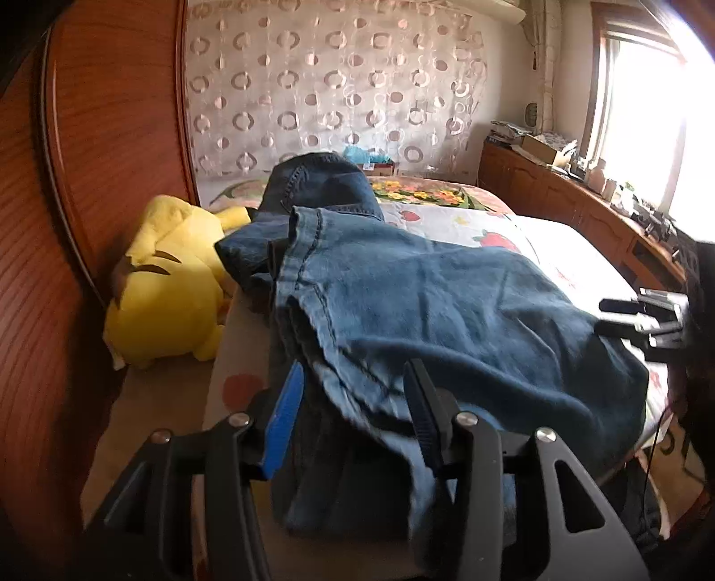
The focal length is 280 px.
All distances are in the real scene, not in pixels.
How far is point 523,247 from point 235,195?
1.128m

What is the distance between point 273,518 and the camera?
0.382 feet

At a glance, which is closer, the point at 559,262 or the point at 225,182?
the point at 559,262

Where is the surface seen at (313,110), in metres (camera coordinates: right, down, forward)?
(-0.292, -1.304, 1.584)

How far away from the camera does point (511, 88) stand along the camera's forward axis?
5.054ft

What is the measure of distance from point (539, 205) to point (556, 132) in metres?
0.752

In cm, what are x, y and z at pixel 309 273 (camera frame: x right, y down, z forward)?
(-2.8, -1.5, 17.0)

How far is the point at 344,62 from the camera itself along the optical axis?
4.497 ft

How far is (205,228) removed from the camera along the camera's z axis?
52.4 centimetres

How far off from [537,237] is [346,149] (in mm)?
1762

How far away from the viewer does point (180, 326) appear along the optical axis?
0.390 m

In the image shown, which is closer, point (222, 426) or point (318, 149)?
point (222, 426)

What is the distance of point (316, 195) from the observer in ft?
1.129

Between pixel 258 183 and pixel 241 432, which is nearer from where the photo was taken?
pixel 241 432

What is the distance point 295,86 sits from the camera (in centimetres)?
144.0

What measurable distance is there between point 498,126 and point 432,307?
7.609 ft

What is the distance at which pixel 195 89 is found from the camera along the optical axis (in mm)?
1257
